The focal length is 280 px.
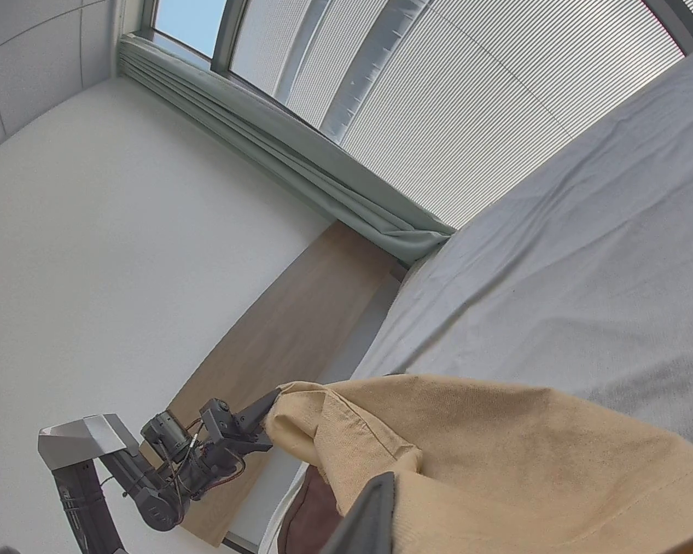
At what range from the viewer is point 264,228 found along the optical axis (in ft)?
4.635

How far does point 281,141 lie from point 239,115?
0.284 m

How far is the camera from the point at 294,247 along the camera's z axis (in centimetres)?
142.0

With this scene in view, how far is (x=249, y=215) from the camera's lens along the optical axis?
1422mm

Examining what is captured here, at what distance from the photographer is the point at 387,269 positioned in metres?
1.474

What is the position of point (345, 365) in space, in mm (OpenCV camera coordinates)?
(-11, 368, 1162)

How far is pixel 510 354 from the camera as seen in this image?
368mm

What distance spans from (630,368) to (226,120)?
5.860 feet

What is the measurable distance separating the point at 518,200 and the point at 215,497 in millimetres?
1384

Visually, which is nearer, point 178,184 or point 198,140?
point 178,184

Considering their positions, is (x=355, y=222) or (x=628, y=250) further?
(x=355, y=222)

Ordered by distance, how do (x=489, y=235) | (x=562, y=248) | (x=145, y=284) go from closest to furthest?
(x=562, y=248), (x=489, y=235), (x=145, y=284)

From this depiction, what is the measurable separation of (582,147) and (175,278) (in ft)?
4.954

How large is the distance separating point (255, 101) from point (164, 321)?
42.90 inches

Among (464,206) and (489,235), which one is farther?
(464,206)

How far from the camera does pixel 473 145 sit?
1054 mm

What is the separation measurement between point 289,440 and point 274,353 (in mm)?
835

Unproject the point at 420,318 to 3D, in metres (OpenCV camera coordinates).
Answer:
(0.222, 0.123, 0.831)

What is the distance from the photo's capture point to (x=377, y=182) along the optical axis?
1.282 metres

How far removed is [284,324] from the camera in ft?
3.728

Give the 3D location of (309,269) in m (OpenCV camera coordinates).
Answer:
(-0.168, -0.034, 1.315)

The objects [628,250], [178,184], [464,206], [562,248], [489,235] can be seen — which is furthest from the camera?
[178,184]

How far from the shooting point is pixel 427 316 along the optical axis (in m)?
0.784
